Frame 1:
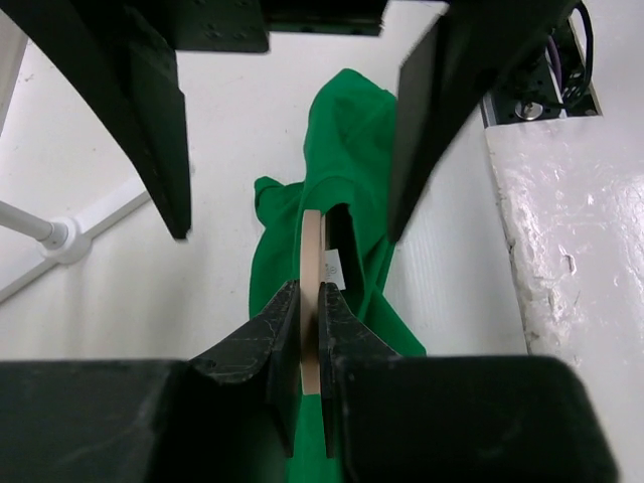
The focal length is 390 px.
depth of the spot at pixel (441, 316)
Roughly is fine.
~41cm

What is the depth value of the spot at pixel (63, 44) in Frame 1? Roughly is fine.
~10cm

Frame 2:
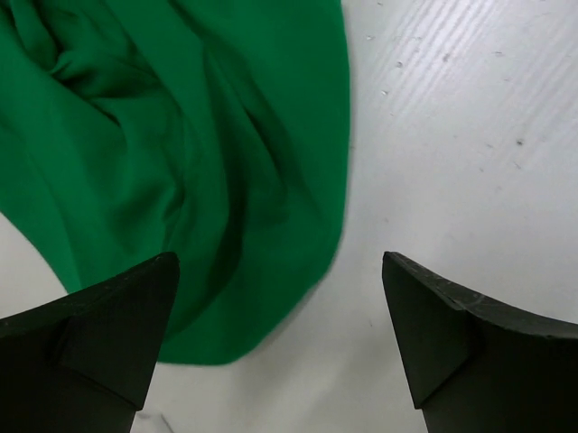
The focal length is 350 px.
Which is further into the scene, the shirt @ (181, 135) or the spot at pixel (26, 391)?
the shirt @ (181, 135)

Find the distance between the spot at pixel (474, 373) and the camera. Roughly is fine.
~8cm

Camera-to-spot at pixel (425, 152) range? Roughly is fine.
~16cm

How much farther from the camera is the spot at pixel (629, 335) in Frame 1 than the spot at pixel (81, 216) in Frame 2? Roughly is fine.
19cm

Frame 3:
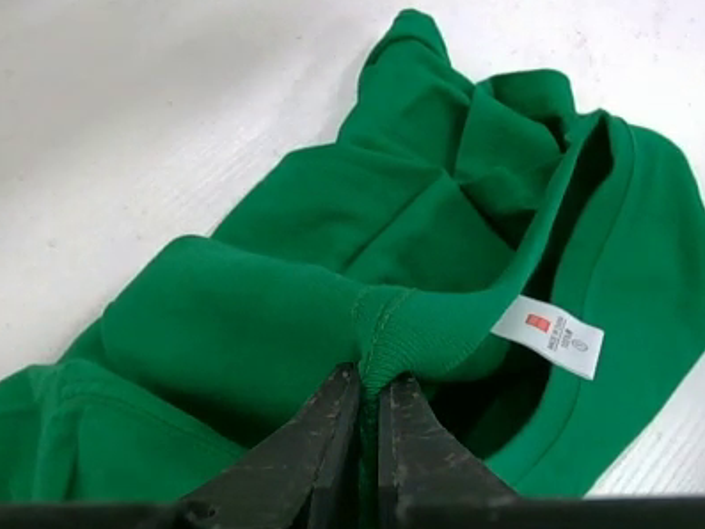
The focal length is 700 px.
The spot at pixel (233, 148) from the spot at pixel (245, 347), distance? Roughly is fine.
~17cm

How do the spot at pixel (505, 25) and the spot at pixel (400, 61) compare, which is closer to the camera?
the spot at pixel (400, 61)

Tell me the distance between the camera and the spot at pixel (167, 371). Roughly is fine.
~24cm

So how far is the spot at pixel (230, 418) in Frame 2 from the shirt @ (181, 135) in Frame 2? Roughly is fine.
~19cm

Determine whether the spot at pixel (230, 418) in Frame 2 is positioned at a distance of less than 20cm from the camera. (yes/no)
no

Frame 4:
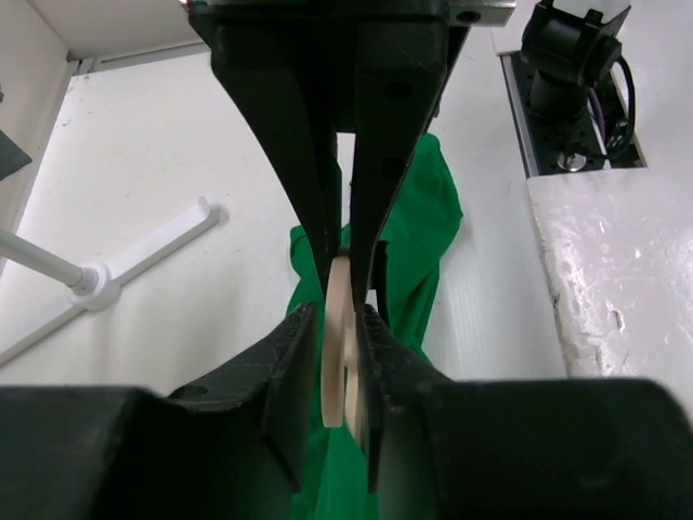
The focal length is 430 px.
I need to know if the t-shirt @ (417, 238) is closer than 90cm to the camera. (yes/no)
yes

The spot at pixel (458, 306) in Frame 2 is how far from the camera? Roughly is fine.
~9cm

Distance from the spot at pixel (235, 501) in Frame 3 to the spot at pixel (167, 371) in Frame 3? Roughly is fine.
~17cm

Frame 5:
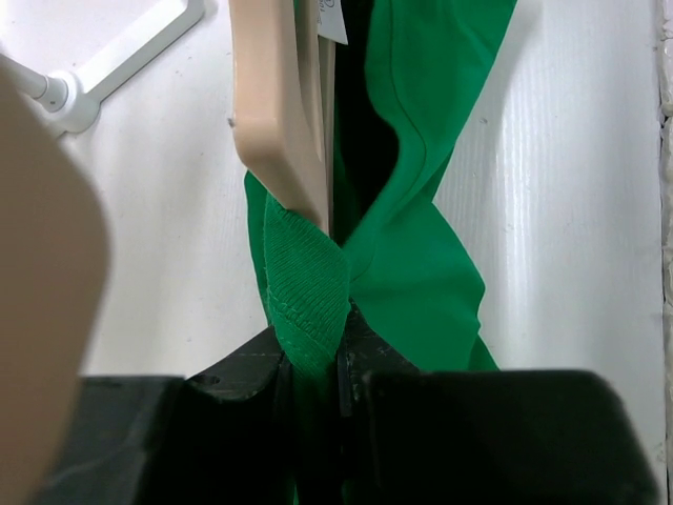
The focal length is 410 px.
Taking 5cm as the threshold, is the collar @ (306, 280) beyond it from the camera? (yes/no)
yes

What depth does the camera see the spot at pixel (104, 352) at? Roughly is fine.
~40cm

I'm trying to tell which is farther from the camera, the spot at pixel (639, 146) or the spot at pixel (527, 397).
the spot at pixel (639, 146)

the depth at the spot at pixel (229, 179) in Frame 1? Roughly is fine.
~50cm

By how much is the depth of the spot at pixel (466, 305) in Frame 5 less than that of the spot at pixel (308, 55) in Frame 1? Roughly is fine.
27cm

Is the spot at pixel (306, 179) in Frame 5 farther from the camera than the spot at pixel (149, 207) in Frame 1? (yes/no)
no

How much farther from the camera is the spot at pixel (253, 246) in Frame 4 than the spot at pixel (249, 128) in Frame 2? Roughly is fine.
35cm

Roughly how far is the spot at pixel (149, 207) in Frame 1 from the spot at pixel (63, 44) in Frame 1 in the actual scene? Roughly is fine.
~44cm

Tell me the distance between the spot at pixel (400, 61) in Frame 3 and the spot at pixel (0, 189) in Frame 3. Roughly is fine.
~21cm

